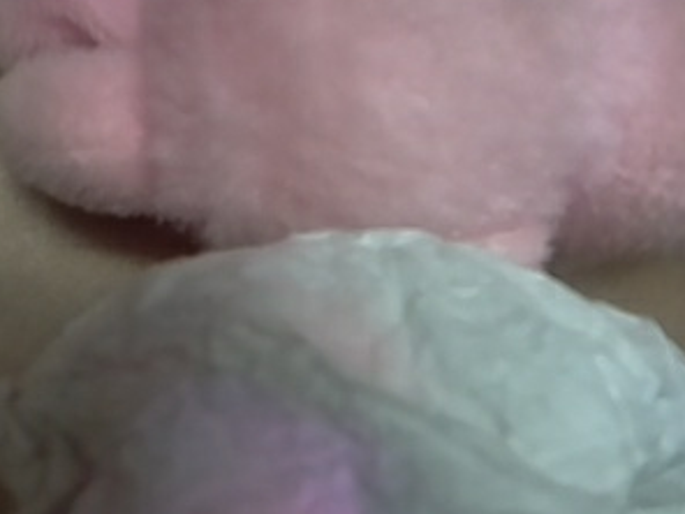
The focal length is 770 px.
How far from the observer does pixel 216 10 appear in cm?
6.9

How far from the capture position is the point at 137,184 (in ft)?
0.236

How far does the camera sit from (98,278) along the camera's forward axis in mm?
81

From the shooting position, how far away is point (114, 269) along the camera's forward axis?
82 millimetres

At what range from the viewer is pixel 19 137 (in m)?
0.074

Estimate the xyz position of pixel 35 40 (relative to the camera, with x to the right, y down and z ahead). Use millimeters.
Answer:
(-29, -21, 75)

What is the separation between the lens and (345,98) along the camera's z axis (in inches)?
2.57

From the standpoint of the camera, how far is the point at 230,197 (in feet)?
0.226

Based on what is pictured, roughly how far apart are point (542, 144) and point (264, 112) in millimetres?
23

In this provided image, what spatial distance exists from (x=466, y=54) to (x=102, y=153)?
0.033 meters

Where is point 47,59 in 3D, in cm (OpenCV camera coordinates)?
(-2.8, -1.9, 7.4)

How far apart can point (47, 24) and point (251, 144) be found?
24mm

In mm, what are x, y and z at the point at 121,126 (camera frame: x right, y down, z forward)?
(-20, -12, 71)

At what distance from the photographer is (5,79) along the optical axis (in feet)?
0.249

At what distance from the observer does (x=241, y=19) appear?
2.67 inches
